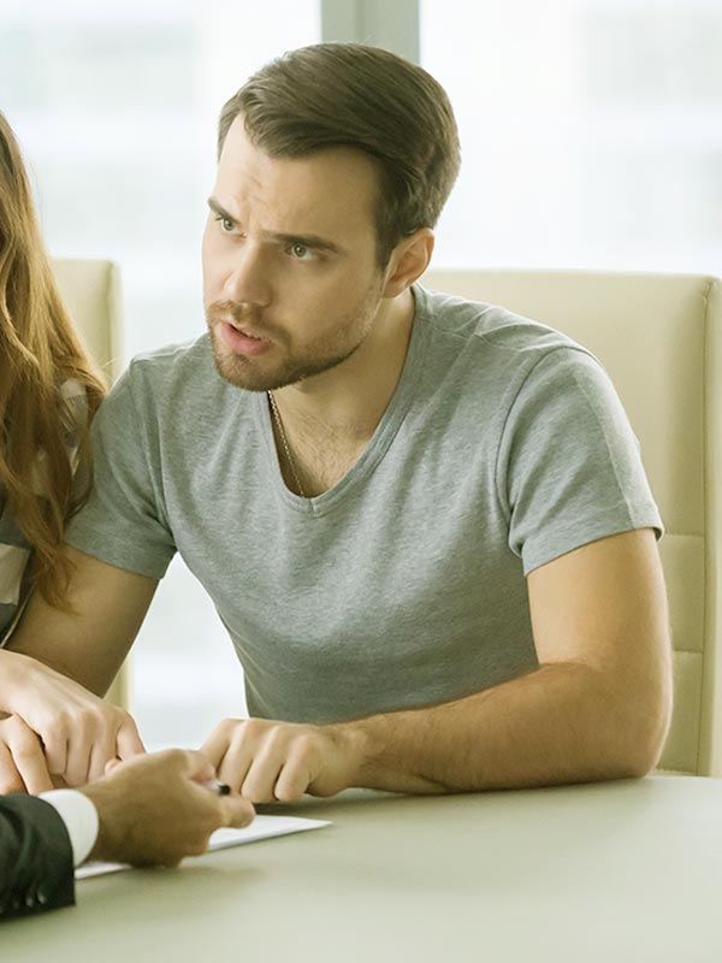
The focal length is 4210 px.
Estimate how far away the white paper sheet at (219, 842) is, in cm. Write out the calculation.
Edges: (75, 876), (327, 821)
Real size ≈ 15.7 cm
Apparent size = √((327 − 75)² + (876 − 821)²) = 258 px
Distance from the camera = focal length × real size / apparent size = 4210 × 15.7 / 258 = 256.2 cm
